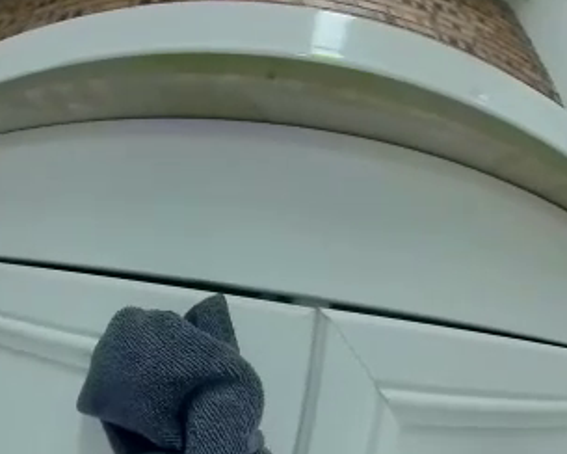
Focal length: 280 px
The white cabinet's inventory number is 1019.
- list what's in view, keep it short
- dark cloth, white cabinet doors, curved white countertop edge, brown tiled wall
- how far is it the white panel located at [229, 235] to the bunched cloth located at [214, 447]
(in cm) Answer in JSON.
- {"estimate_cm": 9.5}
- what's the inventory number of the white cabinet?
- 1019
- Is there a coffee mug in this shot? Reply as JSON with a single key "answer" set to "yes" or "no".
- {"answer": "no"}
- which is nearer, the bunched cloth located at [214, 447] or the spot at [153, 244]
Answer in JSON.
- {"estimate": "bunched cloth located at [214, 447]"}
- How far is the white panel located at [229, 235] from where the picture was taken (cm)? Answer in JSON.
- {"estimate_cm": 13.7}
- Quick one: depth of the spot at [352, 190] (cm)? Answer in JSON.
- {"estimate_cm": 15.4}
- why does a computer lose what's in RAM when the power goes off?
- RAM is volatile memory, so it needs constant power to hold its data.
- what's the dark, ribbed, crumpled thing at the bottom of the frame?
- a bunched-up cloth
